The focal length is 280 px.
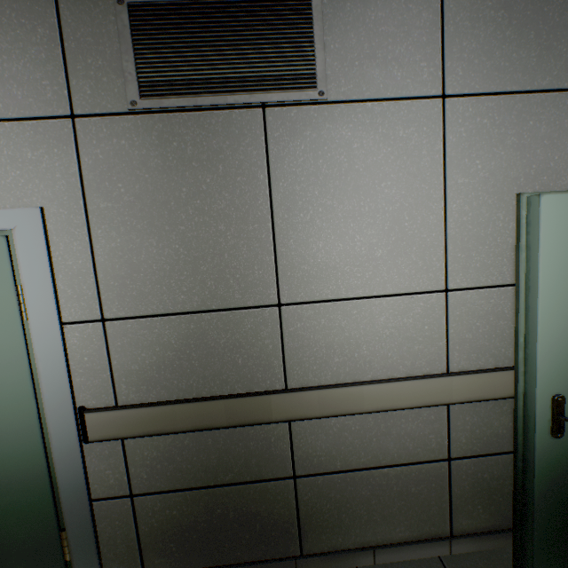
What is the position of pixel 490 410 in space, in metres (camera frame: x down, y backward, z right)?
(0.73, -1.65, 1.20)

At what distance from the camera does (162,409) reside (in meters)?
1.49

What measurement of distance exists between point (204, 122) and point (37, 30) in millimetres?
848

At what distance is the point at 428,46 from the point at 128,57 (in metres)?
1.46

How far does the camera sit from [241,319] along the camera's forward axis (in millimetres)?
1514

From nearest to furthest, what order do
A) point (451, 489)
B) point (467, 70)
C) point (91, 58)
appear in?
point (91, 58) < point (467, 70) < point (451, 489)

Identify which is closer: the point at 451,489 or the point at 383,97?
the point at 383,97

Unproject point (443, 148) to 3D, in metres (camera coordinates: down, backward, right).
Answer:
(-0.70, -1.48, 0.83)

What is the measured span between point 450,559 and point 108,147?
2.96 metres

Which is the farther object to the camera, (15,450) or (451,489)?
(451,489)

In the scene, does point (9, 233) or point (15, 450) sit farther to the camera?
point (15, 450)

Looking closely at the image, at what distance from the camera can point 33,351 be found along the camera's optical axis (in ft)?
4.83

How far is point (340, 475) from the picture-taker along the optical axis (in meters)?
1.64

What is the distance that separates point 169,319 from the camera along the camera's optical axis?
149 cm

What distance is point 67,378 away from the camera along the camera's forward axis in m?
1.47

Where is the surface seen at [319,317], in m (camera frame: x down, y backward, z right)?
(0.18, -1.54, 0.19)

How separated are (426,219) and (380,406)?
1042 millimetres

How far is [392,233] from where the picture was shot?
1.51 meters

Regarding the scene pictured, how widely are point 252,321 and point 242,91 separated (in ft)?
3.76

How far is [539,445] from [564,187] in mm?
1351

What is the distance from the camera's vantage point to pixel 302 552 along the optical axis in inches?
66.1

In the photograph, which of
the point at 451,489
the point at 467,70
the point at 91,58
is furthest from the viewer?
the point at 451,489

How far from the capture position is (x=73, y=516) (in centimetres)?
155
